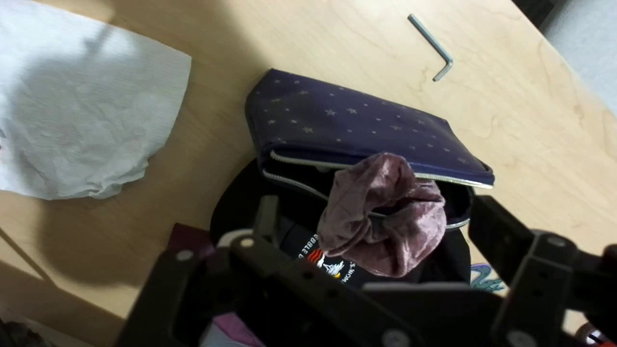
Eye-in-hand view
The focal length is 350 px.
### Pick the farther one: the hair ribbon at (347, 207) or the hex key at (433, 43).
The hex key

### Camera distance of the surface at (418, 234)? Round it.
21 centimetres

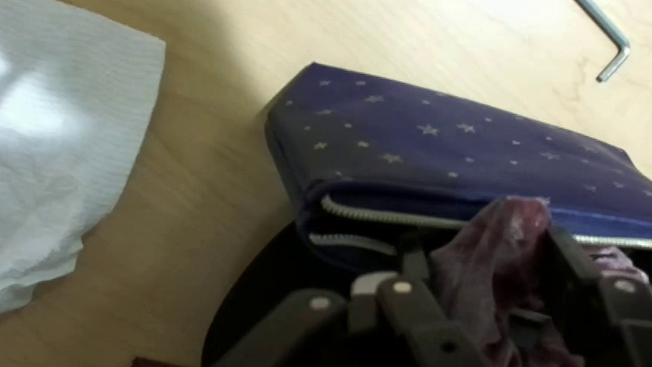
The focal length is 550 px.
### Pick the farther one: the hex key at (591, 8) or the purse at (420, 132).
The hex key

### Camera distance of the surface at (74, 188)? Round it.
27 centimetres

